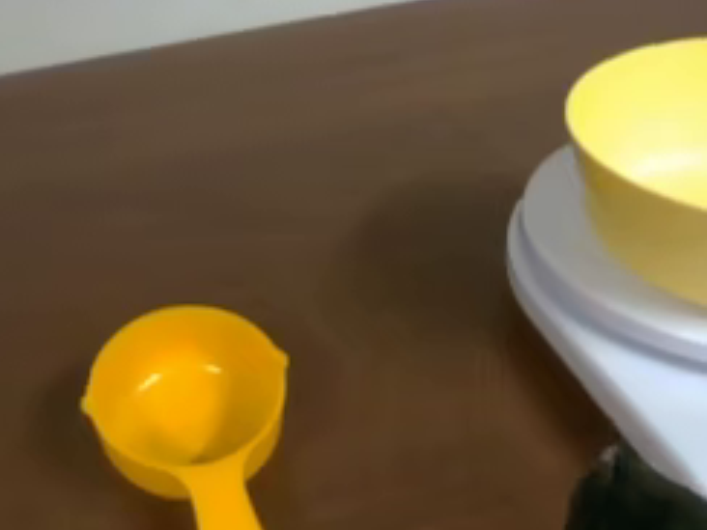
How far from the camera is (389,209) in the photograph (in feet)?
1.463

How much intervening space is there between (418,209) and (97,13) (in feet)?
0.891

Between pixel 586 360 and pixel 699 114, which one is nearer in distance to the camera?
pixel 586 360

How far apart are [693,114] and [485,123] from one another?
5.53 inches

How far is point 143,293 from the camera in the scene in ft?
1.302

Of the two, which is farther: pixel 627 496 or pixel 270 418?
pixel 270 418

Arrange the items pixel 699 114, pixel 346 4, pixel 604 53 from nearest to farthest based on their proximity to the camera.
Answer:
pixel 699 114, pixel 604 53, pixel 346 4

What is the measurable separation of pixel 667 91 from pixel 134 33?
0.348 m

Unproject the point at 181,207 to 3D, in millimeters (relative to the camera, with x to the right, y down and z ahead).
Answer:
(-84, -28, 452)

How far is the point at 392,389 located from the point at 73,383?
118 mm

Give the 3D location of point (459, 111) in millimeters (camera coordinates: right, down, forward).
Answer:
(54, -83, 521)

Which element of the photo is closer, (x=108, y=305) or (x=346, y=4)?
(x=108, y=305)

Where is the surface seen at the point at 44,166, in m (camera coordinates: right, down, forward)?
(-0.166, -0.052, 0.486)

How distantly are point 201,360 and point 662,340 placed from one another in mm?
148

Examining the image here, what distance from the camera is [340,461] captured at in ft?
1.063

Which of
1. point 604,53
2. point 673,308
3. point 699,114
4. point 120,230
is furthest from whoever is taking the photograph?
point 604,53

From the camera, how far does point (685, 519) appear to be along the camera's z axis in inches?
3.59

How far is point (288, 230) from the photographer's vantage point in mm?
434

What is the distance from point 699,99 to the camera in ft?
1.253

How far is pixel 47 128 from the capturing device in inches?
20.51

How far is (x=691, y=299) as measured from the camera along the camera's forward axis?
31.9cm

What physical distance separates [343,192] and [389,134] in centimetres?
6.0

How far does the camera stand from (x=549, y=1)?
25.13 inches
